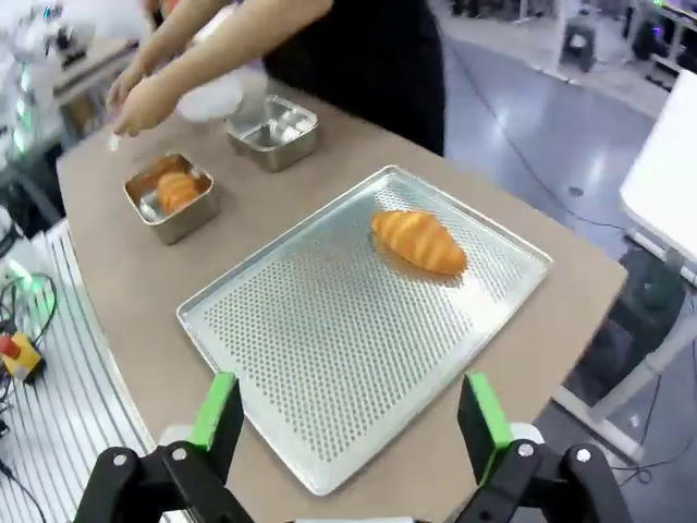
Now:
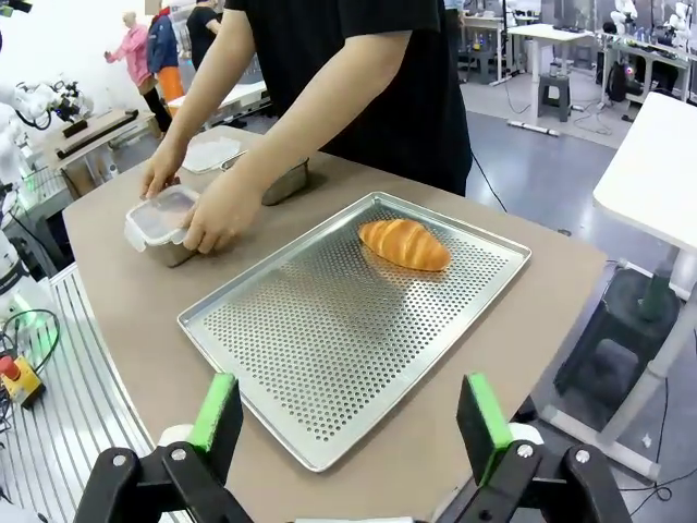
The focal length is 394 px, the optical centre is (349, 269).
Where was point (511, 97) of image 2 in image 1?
[533, 39]
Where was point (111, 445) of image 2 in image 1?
[114, 426]
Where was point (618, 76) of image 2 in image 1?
[645, 35]
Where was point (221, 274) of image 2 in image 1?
[220, 257]
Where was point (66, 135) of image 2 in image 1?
[65, 66]
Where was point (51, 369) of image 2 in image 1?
[50, 341]
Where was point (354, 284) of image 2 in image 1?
[363, 283]
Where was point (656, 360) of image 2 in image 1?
[655, 354]
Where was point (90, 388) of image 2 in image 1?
[91, 362]
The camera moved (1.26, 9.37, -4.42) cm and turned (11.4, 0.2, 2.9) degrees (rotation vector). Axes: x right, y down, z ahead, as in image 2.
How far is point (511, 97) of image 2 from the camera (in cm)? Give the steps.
Same point in image 1: (533, 39)
Lens distortion: too large to triangulate
Estimated depth ≈ 382.0 cm
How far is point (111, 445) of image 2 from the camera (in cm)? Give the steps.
Same point in image 1: (114, 426)
Lens distortion: too large to triangulate
Estimated depth ≈ 51.5 cm
